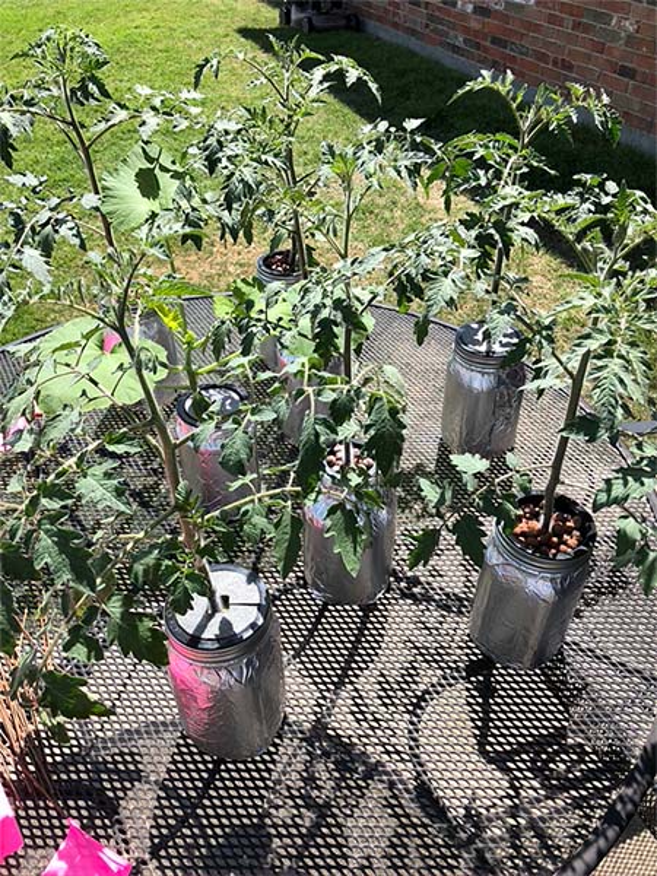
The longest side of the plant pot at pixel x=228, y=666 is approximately 0.179 metres.
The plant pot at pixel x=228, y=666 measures 0.104 metres across.
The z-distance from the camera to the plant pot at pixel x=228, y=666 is 1.108 metres.
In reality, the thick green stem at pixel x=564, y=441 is 0.009 metres wide.
